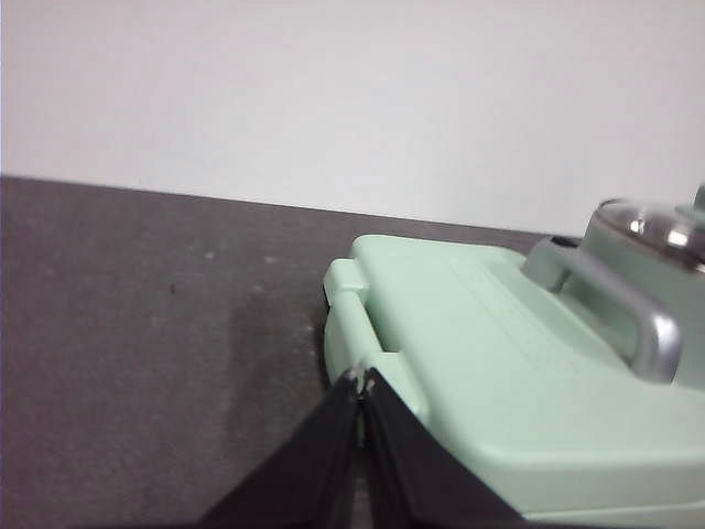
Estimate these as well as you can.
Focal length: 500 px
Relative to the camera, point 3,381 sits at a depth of 31.0 centimeters.
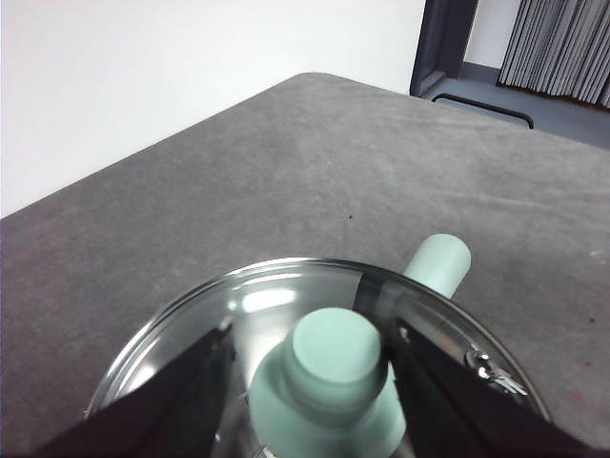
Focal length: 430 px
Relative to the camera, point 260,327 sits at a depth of 20.8 centimeters.
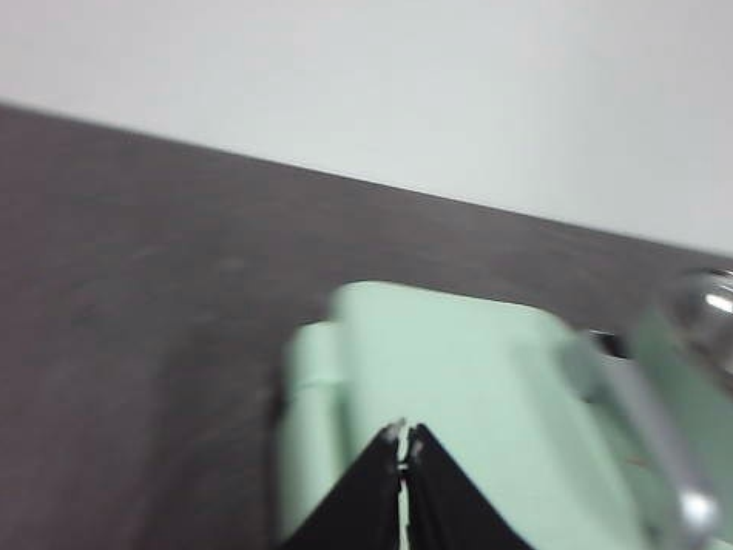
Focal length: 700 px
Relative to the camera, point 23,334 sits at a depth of 44.0 centimeters.
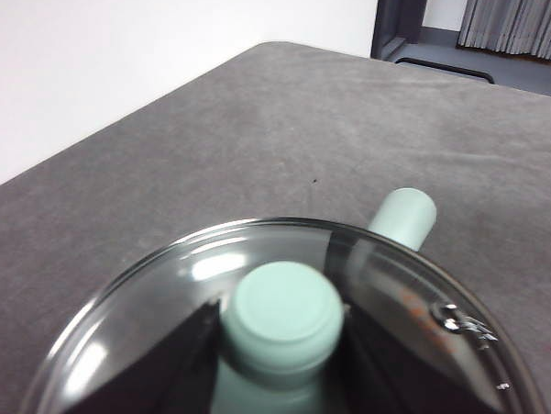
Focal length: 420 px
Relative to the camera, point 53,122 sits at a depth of 47.9 centimeters.
